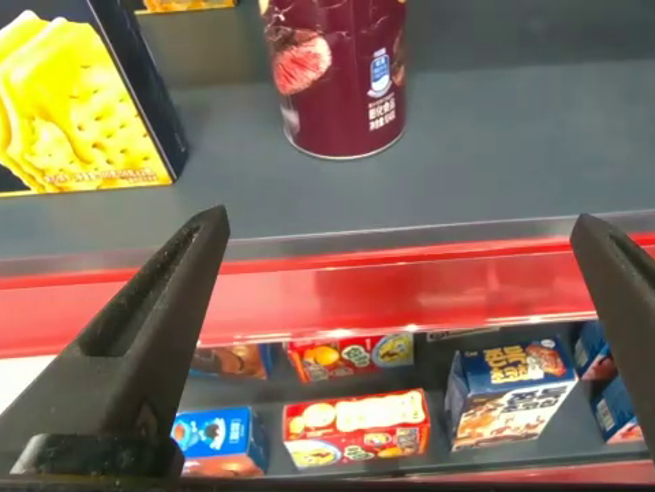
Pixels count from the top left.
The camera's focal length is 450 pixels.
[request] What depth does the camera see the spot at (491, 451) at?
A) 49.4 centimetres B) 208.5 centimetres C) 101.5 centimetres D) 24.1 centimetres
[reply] A
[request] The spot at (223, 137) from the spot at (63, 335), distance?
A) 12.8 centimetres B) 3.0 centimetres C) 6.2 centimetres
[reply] A
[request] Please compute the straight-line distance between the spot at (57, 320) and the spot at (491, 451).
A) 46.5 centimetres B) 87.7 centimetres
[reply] A
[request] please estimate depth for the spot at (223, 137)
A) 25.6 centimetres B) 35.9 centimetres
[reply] A
